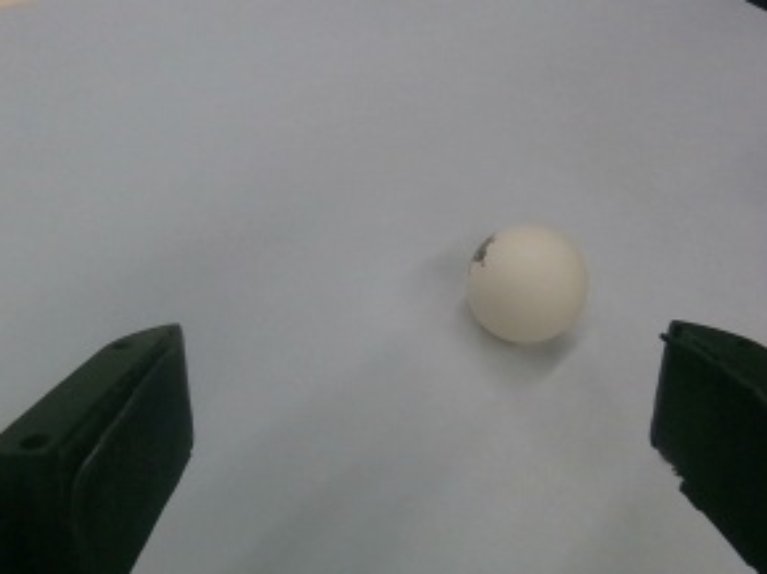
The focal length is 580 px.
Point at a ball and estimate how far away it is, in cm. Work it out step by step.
Pixel: (527, 281)
Edge pixels: (466, 285), (588, 285)
Size in the image = 588 - 466 = 122 px
True size ≈ 3.9 cm
Depth = focal length · true size / size in the image = 580 · 3.9 / 122 = 18.5 cm
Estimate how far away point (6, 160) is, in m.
0.223
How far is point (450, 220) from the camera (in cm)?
23.7
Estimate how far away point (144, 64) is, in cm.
27.0
